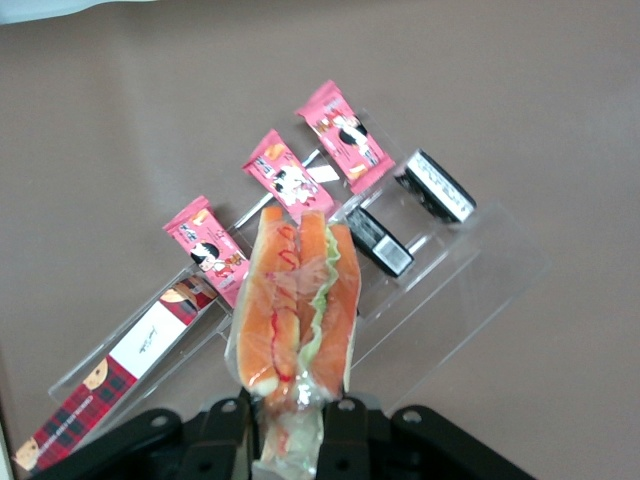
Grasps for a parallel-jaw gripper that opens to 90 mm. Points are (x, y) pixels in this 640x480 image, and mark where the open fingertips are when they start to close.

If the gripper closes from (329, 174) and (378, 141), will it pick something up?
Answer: Yes

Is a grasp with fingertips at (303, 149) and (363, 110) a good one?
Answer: Yes

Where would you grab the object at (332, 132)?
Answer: [[318, 160], [365, 123]]

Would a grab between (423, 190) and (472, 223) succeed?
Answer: No

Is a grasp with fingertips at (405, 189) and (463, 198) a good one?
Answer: No

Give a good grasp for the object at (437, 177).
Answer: [[414, 214], [450, 169]]

